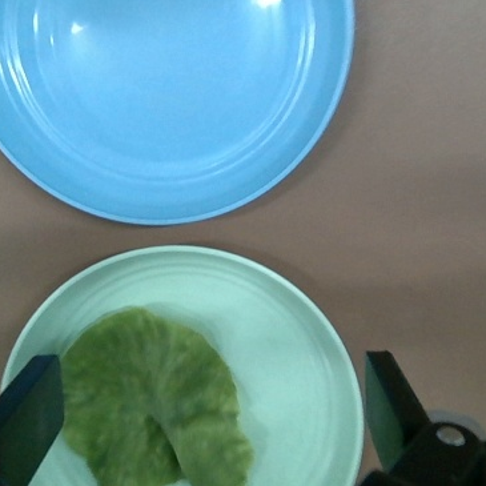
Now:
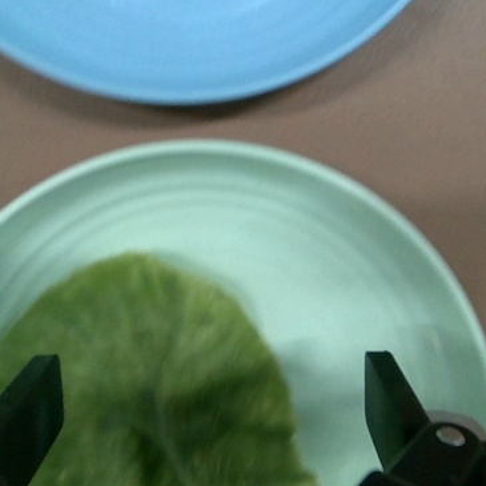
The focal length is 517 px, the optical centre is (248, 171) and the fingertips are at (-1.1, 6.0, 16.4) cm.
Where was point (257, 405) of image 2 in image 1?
[217, 398]
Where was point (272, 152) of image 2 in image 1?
[223, 252]
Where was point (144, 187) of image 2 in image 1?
[144, 267]
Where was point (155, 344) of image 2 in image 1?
[153, 361]
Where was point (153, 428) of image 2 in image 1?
[153, 411]
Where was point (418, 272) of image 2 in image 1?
[318, 328]
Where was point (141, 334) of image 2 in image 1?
[145, 355]
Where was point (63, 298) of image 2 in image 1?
[97, 333]
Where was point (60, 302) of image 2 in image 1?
[95, 335]
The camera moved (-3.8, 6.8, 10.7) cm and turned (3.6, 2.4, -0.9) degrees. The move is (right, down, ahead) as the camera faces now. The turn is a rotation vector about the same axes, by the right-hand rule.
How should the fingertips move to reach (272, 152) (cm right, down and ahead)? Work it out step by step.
Match in image 1: (223, 252)
Lens distortion: small
With the camera's turn undone = (223, 252) rotated by (-3.6, -2.4, 0.9) degrees = (199, 285)
Disparity in y = 285 − 152 = 133 px
Pixels from centre = 285 − 171 = 114 px
Depth = (focal length × move down − pixels from centre × move ahead) ÷ disparity = (517 × 6.8 − 114 × 10.7) ÷ 133 = (3515.6 − 1219.8) ÷ 133 = 2295.8 ÷ 133 = 17.3 cm
Right of the camera = (x − centre x) × depth ÷ focal length = (272 − 248) × 17.3 ÷ 517 = 0.8 cm
Down from the camera = (y − centre y) × depth ÷ focal length = (152 − 171) × 17.3 ÷ 517 = -0.6 cm
Offset = (right, down, depth) − fingertips = (0.8, -0.6, 17.3) − (-1.1, 6.0, 16.4) = (1.9, -6.6, 0.9) cm
Is that point where the fingertips would close? no
